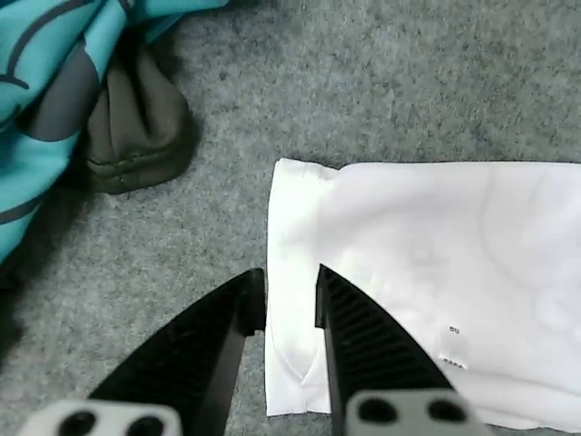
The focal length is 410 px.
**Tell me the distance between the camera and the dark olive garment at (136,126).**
Approximately 162 millimeters.

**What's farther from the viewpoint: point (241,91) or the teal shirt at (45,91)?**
Point (241,91) is further.

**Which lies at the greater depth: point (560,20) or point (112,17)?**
I'd go with point (560,20).

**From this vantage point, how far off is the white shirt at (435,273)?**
Somewhere near 195 millimeters.

